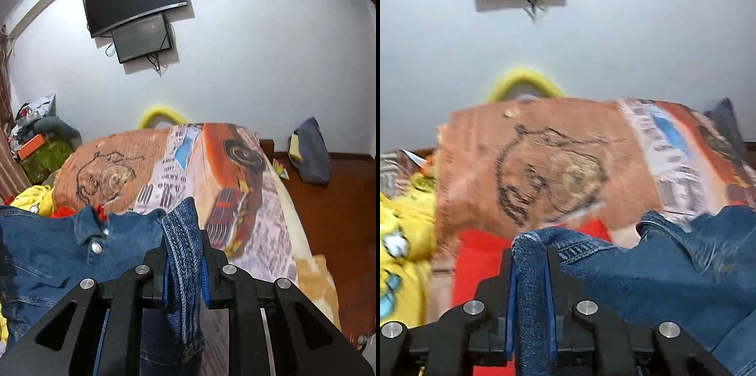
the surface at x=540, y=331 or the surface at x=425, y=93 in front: surface at x=540, y=331
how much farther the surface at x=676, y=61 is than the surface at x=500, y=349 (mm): 1198
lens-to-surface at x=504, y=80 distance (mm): 1223
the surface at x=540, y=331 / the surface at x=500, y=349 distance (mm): 54
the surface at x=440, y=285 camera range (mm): 358
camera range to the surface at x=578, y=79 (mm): 1280
